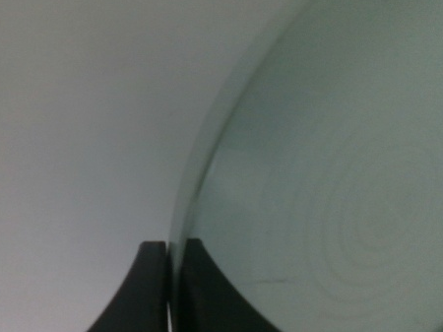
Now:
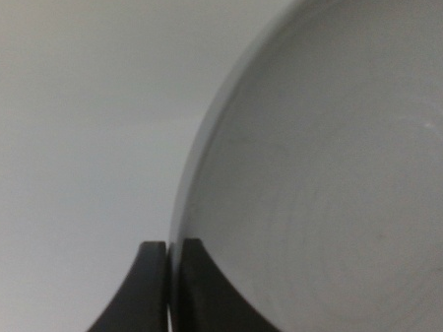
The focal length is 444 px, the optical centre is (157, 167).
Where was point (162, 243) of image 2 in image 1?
on the gripper
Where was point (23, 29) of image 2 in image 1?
out of view
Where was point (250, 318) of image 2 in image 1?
on the gripper
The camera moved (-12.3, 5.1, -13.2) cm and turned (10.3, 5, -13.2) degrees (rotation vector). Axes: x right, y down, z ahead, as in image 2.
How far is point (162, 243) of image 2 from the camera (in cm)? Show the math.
Same point in image 1: it moves with the camera, so can't triangulate
Depth by eye ≈ 11.4 cm
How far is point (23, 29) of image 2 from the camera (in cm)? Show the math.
Same point in image 1: out of view, so can't triangulate
Depth by eye ≈ 27.7 cm
